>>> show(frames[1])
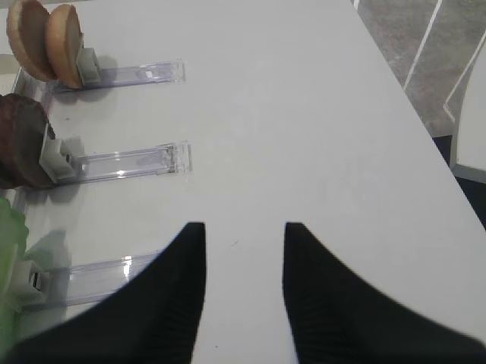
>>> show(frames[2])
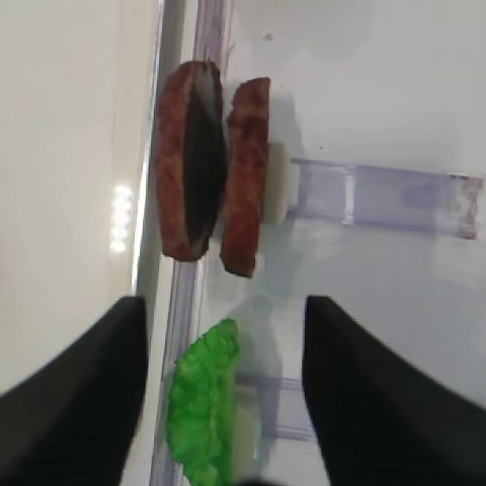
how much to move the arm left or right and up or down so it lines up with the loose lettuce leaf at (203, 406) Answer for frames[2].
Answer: 1.1 cm to the left, 12.8 cm down
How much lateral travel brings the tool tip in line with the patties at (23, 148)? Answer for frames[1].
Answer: 19.3 cm to the left
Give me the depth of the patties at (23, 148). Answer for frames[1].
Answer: 32.8 cm
